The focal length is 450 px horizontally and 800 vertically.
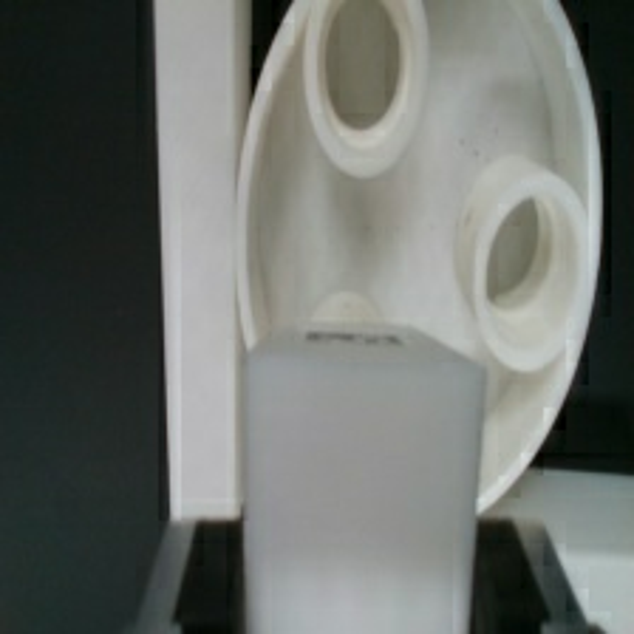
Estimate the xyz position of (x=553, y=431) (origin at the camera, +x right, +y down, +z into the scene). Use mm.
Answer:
(86, 25, 167)

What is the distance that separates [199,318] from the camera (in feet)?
0.429

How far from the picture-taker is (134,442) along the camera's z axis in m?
0.171

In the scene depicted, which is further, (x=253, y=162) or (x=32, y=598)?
(x=32, y=598)

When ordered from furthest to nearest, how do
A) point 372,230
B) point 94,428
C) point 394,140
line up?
point 94,428
point 372,230
point 394,140

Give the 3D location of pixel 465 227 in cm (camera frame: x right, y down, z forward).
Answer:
(4.4, -1.5, 13.8)

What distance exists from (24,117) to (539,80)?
166 millimetres

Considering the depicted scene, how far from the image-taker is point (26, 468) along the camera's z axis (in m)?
0.173

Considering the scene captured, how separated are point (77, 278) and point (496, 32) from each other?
147 mm

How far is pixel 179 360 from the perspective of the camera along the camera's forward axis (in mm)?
133

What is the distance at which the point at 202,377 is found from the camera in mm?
134

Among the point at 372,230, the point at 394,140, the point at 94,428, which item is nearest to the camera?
the point at 394,140

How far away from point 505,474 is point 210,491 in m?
0.091

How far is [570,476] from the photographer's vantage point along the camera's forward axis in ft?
0.556

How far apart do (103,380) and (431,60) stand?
0.432 feet

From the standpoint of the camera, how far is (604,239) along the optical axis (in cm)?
15.4

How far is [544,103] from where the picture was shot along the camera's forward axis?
135mm

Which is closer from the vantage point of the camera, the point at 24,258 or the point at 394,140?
the point at 394,140

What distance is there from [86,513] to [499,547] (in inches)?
6.23

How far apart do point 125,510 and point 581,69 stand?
0.574 ft

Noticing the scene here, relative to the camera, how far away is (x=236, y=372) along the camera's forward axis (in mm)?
135

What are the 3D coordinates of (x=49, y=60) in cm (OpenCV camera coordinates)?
(-8.9, -4.6, 14.7)

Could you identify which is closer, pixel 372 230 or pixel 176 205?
pixel 176 205
